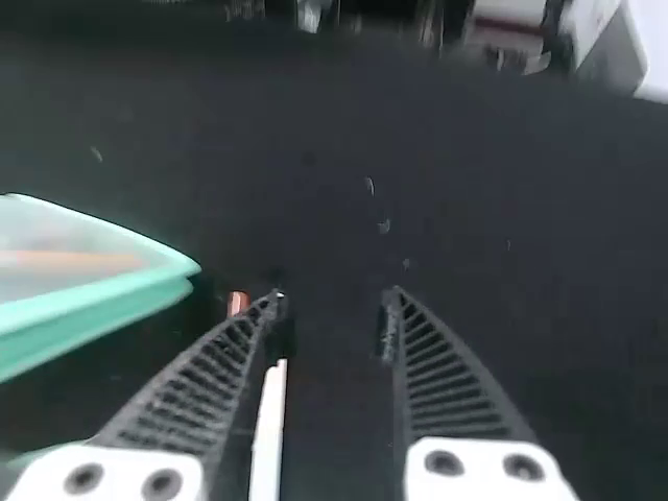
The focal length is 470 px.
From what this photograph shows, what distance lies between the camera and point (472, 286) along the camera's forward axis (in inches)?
10.87

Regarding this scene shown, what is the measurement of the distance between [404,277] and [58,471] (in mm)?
224

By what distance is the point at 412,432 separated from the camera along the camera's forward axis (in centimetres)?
8.4

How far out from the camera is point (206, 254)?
0.28m

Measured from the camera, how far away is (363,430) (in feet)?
0.77

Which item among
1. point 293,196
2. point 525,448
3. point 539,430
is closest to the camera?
point 525,448

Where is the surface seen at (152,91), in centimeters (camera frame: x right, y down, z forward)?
(-12.9, -11.3, 35.2)

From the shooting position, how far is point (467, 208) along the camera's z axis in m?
0.30

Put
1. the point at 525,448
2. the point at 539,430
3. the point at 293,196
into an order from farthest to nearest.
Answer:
1. the point at 293,196
2. the point at 539,430
3. the point at 525,448

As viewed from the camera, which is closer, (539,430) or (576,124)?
(539,430)

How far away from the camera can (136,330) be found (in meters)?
0.26

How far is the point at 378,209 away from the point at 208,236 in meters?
0.11

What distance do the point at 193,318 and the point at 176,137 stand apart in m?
0.14

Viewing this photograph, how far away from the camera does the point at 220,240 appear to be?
287 mm

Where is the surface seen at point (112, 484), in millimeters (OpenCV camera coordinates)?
(-32, 36, 71)

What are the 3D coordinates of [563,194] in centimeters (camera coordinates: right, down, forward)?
(15.5, -3.2, 31.3)

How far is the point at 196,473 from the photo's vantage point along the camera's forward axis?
0.07m

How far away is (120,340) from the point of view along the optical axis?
253 mm

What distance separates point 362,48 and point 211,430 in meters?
0.36

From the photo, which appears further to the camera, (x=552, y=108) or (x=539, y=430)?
(x=552, y=108)

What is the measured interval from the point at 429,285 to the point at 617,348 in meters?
0.10

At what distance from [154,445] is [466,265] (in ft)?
0.76
